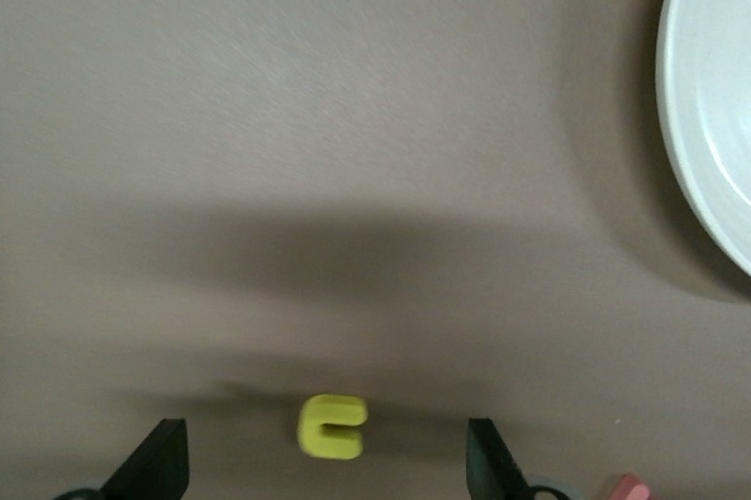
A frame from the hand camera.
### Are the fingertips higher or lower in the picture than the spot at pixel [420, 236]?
lower

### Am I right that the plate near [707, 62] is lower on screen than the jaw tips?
no

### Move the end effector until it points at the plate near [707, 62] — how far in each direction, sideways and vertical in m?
0.137 m to the right / 0.127 m up

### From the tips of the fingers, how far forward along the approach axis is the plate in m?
0.024 m

